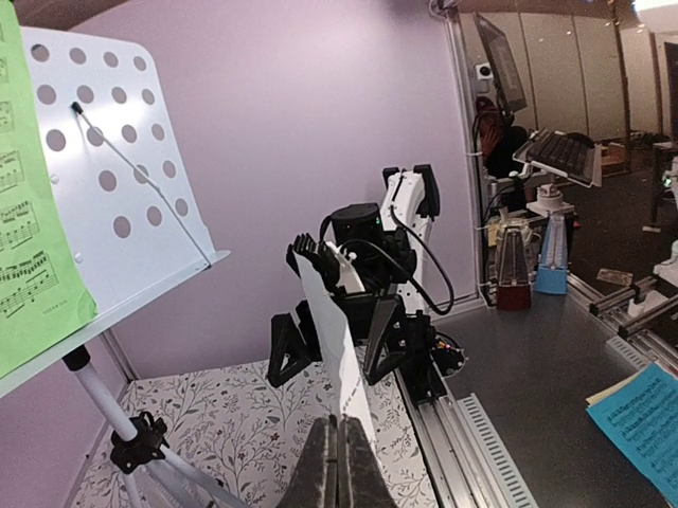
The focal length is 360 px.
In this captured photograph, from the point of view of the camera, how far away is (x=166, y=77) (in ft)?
2.193

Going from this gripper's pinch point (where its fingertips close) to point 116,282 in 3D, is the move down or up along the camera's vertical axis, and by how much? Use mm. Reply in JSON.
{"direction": "up", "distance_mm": 25}

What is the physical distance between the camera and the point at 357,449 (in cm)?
7.4

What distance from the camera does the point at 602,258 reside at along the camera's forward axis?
7.552 ft

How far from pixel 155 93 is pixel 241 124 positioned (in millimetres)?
397

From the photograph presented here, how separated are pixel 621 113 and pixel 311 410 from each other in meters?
5.298

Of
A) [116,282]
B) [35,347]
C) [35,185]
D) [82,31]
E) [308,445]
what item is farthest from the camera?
[82,31]

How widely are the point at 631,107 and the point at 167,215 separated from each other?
5.624 metres

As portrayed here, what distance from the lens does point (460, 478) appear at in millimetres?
458

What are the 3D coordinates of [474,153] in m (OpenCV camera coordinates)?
(0.318, -0.220, 0.772)

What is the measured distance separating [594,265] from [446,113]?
2.317 meters

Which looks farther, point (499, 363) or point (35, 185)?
point (499, 363)

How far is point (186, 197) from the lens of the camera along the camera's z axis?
364 millimetres

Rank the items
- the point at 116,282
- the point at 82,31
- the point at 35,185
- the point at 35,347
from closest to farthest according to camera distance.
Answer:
the point at 35,347
the point at 35,185
the point at 116,282
the point at 82,31

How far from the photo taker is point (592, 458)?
0.399 meters

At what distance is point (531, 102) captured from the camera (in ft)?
11.426

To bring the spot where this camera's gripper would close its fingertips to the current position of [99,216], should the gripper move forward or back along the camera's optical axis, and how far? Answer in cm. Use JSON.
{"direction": "forward", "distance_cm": 16.0}

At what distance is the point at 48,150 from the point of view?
0.212 m

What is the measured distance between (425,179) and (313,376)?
48.6cm

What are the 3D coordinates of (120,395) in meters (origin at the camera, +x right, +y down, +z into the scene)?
(-0.597, 0.405, 0.823)

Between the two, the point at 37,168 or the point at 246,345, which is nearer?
the point at 37,168

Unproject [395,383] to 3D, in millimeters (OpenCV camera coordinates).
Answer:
(123, 276, 701)

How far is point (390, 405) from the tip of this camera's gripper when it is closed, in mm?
616

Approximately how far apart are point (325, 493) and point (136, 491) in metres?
0.349

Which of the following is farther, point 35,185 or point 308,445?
point 35,185

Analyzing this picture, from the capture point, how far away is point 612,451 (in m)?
0.393

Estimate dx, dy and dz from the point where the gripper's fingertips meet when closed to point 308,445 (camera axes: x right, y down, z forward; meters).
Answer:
(-0.007, -0.006, -0.017)
